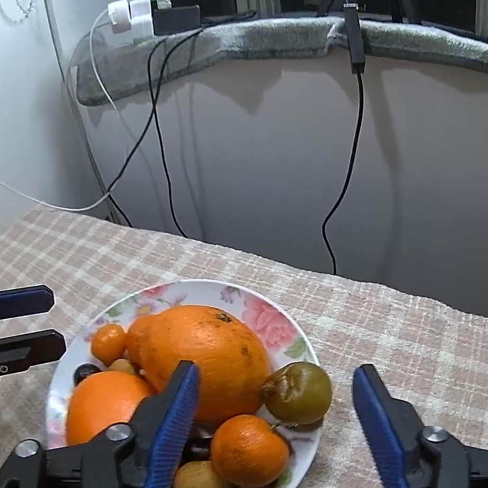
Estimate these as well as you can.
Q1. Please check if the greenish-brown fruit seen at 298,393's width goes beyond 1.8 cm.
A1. Yes.

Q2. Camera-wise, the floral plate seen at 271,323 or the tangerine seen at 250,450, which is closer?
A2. The tangerine.

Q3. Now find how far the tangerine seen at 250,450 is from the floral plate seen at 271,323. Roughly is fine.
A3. 9 cm.

